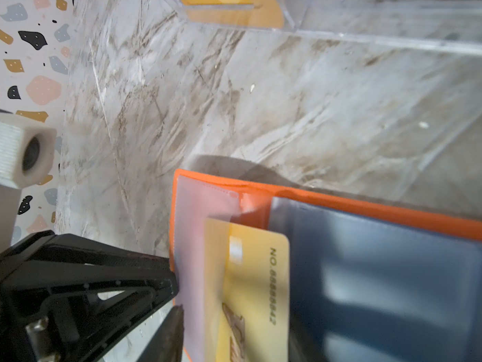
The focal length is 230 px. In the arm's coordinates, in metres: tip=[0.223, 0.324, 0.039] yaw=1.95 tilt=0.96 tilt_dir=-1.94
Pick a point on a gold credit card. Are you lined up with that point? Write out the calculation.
Gold credit card: at (249, 267)
Going straight down, the gripper lands at: (234, 315)
Error right in the picture ≈ 0.011 m
Error up in the picture ≈ 0.020 m
Picture right, in the arm's axes = (cos(yaw), sin(yaw)) = (cos(1.95), sin(1.95)) = (-0.370, 0.929)
Picture up, in the arm's axes = (-sin(yaw), cos(yaw)) = (-0.929, -0.370)
Move = error right × picture right + error up × picture up = 0.011 × (-0.370, 0.929) + 0.020 × (-0.929, -0.370) = (-0.023, 0.003) m
Goal = tip + move = (0.223, 0.324) + (-0.023, 0.003) = (0.200, 0.327) m
Length of the move = √((-0.023)² + 0.003²) = 0.023 m
Lined up (within 0.02 m)? 0.023 ≥ 0.02, so no
